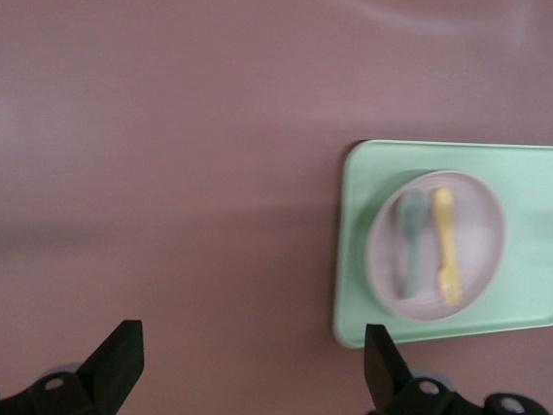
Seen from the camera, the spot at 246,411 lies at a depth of 47.8 cm.
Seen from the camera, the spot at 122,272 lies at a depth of 41.0 cm.
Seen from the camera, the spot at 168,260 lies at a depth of 42.0 cm.
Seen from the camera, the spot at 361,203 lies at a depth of 45.4 cm.
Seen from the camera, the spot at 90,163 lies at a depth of 38.3 cm.
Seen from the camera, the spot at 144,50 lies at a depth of 37.4 cm.
